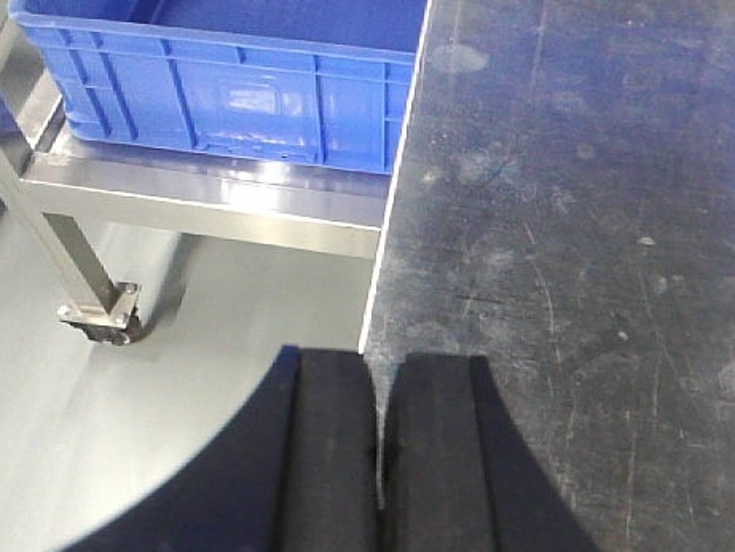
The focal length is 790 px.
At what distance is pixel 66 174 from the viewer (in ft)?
2.632

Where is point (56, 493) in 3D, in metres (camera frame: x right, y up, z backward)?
(-0.414, -0.289, -1.072)

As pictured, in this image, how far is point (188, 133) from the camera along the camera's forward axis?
0.792 m

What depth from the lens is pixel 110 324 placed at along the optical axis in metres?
1.087

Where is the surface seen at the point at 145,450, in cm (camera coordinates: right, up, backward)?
(-30.4, -23.9, -110.1)

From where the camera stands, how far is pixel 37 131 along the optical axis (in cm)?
81.4

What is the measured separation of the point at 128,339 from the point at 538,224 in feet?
3.141

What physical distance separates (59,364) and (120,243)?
0.219m

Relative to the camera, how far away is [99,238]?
128.6 cm

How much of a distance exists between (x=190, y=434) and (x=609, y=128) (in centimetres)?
91.1

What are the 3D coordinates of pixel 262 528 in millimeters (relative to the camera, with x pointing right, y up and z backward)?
(-10, -24, -77)

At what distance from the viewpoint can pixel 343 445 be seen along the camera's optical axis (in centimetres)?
9.9

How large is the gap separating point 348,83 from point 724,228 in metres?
0.463

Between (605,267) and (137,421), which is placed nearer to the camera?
(605,267)

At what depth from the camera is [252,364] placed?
116.6cm

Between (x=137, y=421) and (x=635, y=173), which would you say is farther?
(x=137, y=421)

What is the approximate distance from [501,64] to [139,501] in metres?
0.285

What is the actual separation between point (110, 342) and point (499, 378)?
0.998 metres

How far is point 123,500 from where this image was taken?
41.87 inches

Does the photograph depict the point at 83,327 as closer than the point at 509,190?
No

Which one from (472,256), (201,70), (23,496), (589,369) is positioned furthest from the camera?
(23,496)

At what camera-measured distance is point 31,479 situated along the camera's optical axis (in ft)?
3.556

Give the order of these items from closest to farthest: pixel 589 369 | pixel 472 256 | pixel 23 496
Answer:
pixel 589 369
pixel 472 256
pixel 23 496
